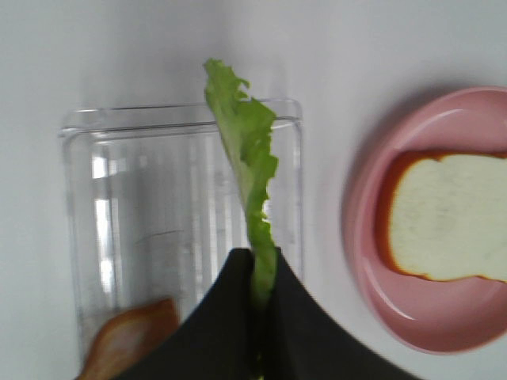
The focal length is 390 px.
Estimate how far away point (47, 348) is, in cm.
25.4
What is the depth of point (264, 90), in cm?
27.7
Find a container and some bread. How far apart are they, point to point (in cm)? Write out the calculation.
Container: pixel (157, 222), depth ≈ 26.5 cm
Bread: pixel (440, 221), depth ≈ 29.4 cm
Gap across the image ≈ 20.5 cm
Depth gap = 29.4 - 26.5 = 2.9 cm
Straight-line distance = √(gap across the image² + depth gap²) = √(20.5² + 2.9²) = 20.7 cm
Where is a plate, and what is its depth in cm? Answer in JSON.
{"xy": [456, 316], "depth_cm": 33.4}
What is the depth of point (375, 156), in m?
0.284
